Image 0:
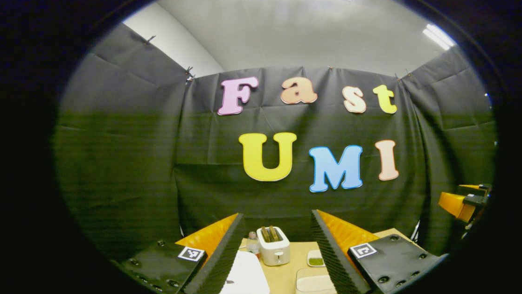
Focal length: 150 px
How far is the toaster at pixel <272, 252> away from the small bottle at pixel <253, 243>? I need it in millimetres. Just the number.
110
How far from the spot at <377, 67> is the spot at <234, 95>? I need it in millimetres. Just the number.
2710
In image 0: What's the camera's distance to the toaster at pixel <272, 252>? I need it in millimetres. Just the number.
510
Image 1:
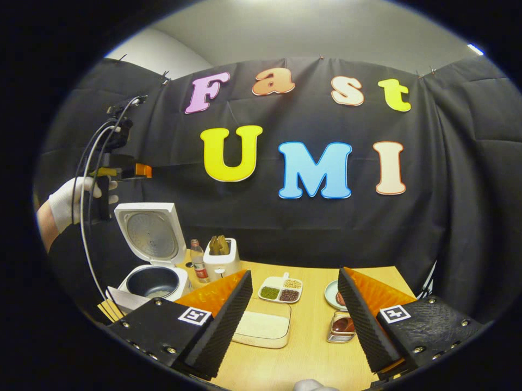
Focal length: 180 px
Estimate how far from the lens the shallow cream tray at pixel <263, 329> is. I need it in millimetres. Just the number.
359
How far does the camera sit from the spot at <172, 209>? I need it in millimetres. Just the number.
419
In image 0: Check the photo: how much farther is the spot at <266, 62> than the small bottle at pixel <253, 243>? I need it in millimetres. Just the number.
1763
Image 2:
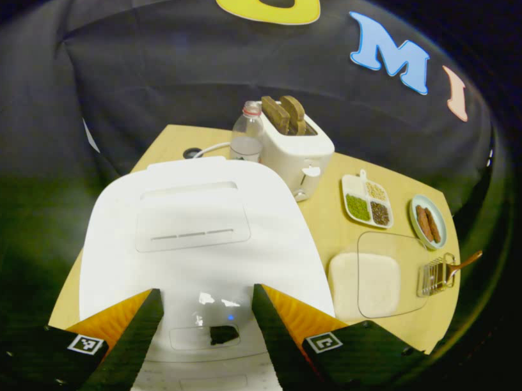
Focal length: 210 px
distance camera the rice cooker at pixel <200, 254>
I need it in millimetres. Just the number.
187
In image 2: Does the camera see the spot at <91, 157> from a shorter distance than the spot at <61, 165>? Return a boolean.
false
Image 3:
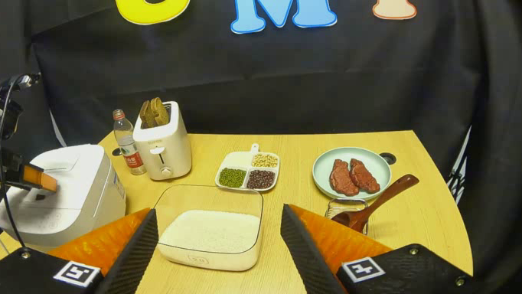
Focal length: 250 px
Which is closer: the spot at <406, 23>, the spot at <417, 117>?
spot at <406, 23>
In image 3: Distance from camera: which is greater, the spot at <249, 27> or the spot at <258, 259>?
spot at <249, 27>
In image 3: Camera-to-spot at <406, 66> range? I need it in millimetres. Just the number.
696
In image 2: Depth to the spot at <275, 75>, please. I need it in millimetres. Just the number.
545
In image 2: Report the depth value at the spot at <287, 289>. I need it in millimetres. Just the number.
173
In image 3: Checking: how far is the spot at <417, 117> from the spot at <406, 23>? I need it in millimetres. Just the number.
391
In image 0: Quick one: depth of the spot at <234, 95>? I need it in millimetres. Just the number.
1072
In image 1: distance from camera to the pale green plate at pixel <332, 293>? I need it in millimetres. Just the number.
490
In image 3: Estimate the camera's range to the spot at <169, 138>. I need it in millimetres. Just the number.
540
